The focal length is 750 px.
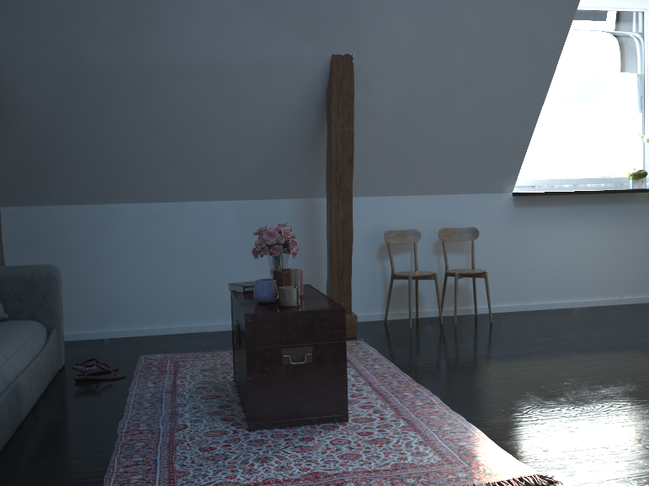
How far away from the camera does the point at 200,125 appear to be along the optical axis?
498 centimetres

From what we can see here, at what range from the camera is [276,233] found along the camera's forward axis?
12.1 feet

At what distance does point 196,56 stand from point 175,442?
99.8 inches

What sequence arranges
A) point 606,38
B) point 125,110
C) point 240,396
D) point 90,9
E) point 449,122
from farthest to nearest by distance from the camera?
1. point 606,38
2. point 449,122
3. point 125,110
4. point 90,9
5. point 240,396

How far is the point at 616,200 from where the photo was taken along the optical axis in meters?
6.05

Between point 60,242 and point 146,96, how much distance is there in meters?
1.27

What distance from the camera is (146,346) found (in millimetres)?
4994

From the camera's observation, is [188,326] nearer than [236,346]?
No

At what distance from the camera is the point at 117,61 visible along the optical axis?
4560mm

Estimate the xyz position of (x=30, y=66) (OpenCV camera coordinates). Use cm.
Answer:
(-174, -105, 449)

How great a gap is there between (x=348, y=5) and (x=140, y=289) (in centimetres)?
246

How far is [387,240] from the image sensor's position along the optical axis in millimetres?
5531

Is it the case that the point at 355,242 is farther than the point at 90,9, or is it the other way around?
the point at 355,242

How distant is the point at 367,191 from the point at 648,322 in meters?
2.24

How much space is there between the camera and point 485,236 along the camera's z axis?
5.85 m

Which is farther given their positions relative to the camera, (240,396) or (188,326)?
(188,326)

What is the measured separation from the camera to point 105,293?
5.34 meters

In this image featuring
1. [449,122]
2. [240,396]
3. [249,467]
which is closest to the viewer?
[249,467]

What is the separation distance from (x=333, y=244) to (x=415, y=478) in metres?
2.64

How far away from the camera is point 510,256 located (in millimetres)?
5901

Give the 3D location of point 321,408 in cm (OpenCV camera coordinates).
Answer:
(-1, 70, 316)

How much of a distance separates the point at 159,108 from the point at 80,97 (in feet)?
1.58

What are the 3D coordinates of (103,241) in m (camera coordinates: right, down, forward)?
(-1.55, -0.01, 5.32)
